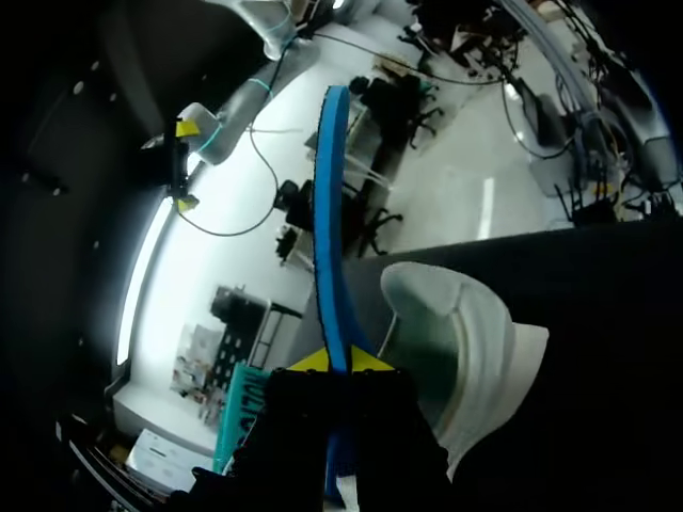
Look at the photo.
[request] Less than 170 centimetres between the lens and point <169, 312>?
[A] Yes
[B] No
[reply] B
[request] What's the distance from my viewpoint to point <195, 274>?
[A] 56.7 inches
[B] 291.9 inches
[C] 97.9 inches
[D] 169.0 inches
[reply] C
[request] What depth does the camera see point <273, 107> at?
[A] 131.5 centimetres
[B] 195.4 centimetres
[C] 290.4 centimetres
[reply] C
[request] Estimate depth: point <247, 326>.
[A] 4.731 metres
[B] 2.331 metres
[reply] B
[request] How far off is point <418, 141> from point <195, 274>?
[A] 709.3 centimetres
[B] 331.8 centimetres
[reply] B
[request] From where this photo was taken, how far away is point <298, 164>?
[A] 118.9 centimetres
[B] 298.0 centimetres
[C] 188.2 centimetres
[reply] B
